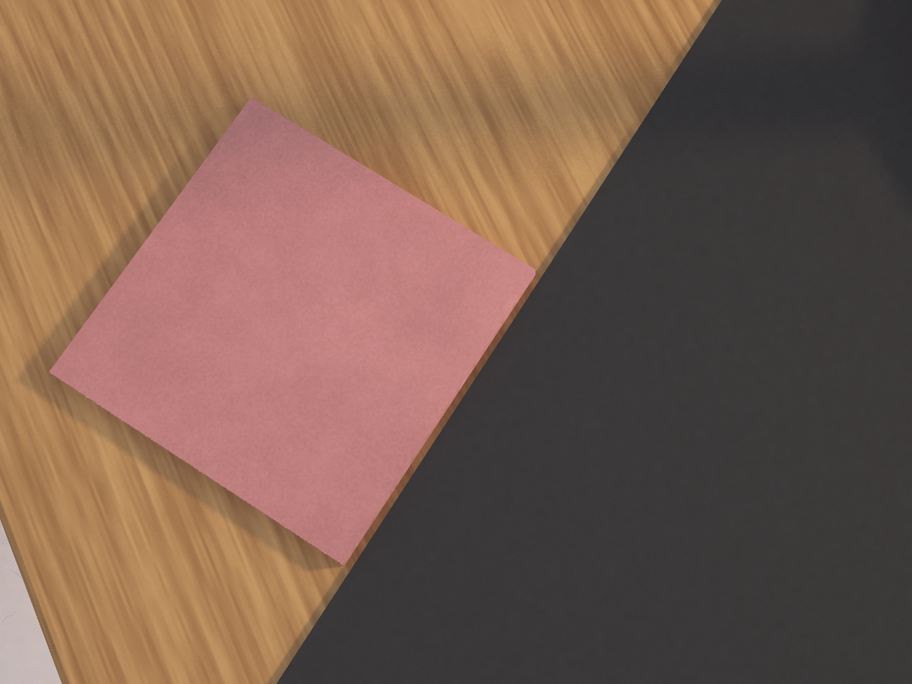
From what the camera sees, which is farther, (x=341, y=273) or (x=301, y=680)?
(x=341, y=273)

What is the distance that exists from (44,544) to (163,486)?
29 mm

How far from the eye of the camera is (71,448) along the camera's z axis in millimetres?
317

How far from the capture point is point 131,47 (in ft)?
1.121

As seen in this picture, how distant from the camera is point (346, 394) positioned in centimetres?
31.5

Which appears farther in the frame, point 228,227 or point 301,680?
point 228,227

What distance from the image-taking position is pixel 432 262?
323mm

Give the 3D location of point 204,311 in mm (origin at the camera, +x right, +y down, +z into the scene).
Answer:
(-57, -7, 320)

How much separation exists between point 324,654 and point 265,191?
0.351 feet

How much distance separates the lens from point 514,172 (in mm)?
333

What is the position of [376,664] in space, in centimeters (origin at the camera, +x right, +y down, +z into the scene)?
(-1.7, 7.0, 30.3)

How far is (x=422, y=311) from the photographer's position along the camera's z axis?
320 millimetres

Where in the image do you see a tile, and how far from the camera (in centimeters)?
(295,328), 31.9 centimeters

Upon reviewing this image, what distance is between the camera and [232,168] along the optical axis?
329 mm

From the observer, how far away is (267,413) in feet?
1.031

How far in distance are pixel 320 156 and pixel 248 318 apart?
4.3 cm

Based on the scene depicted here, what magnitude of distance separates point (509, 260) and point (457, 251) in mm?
12
